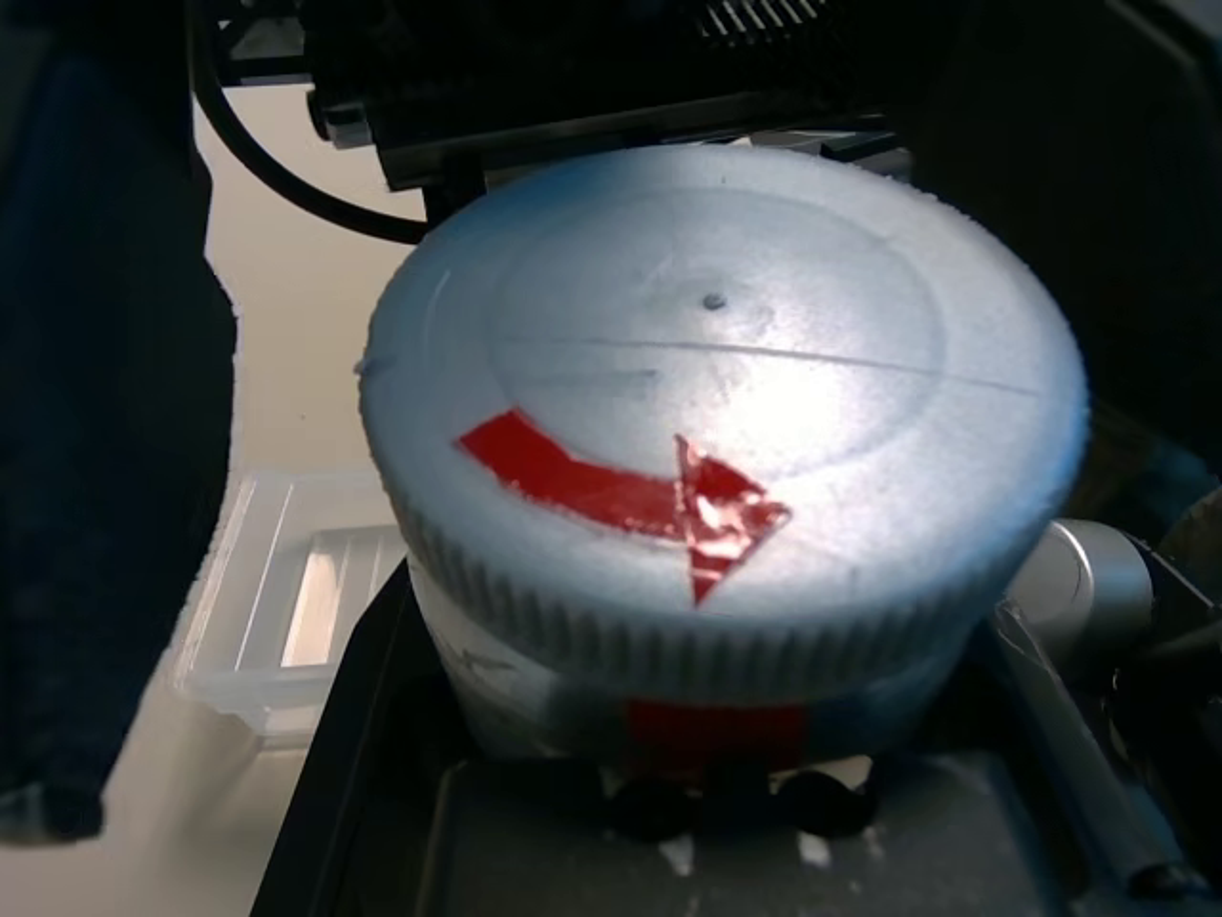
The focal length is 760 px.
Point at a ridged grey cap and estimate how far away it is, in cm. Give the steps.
Location: (783, 316)
Edges: (365, 426), (1083, 426)
Size in the image = 1083 - 365 = 718 px
Actual size ≈ 5.8 cm
Distance from the camera = focal length * actual size / size in the image = 760 * 5.8 / 718 = 6.1 cm
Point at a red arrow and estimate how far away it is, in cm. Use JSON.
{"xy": [715, 511], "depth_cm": 5.5}
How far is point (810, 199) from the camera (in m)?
0.076
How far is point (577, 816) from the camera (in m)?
0.063
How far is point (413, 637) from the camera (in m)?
0.086
